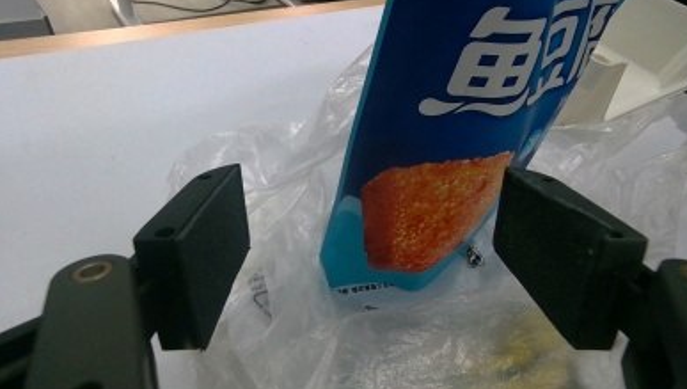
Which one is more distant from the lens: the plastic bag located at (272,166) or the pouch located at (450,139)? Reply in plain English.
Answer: The plastic bag.
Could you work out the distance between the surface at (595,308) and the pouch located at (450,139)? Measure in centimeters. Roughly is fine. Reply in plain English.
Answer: My estimate is 8 cm.
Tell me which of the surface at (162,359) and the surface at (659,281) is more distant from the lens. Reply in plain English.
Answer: Probably the surface at (162,359).
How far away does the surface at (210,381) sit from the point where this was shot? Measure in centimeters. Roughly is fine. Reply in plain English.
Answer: 18 cm or so.
